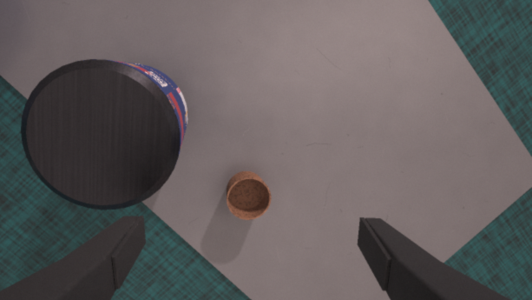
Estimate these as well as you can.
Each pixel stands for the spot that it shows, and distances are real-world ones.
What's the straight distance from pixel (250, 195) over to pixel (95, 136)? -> 6.0 in.
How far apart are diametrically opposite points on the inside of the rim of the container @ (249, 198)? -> 1.3 in.
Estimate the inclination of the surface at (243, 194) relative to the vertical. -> 90°.
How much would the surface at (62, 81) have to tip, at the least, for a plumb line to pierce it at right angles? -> 1°.
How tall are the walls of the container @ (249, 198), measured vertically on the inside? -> 0.7 in.
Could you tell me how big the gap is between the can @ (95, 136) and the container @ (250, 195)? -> 1.9 in.
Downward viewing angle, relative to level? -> 75°.
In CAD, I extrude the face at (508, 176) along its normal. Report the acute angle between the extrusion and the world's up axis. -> 0°.
